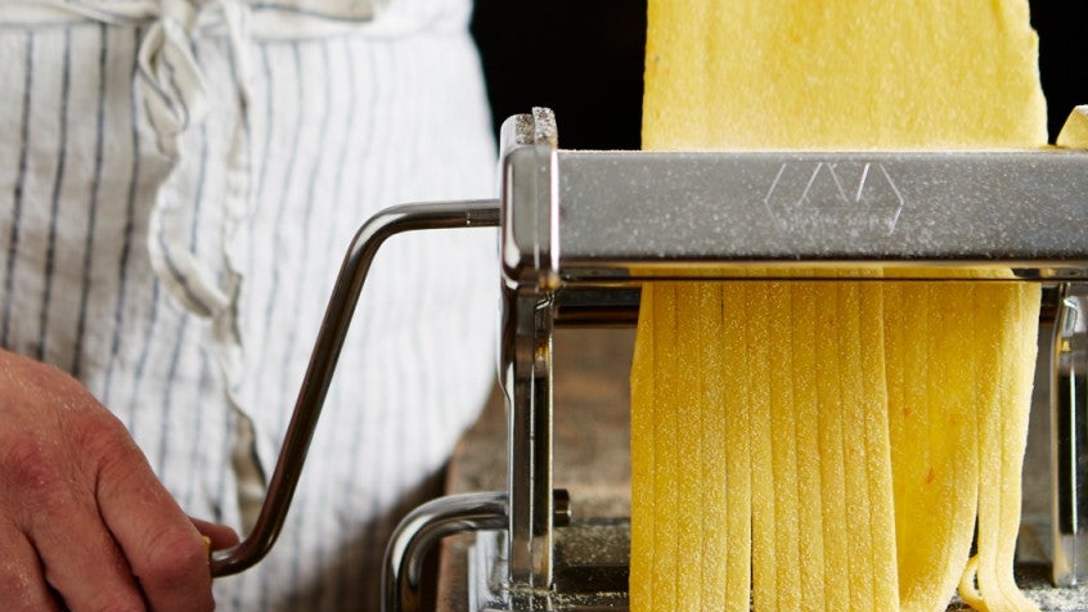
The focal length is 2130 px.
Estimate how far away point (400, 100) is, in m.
0.917
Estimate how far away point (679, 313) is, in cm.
67.7
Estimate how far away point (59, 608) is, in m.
0.713
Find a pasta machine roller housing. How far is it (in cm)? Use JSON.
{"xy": [819, 225], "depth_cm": 62.8}
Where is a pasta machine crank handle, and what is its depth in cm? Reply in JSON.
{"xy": [331, 356], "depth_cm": 69.8}
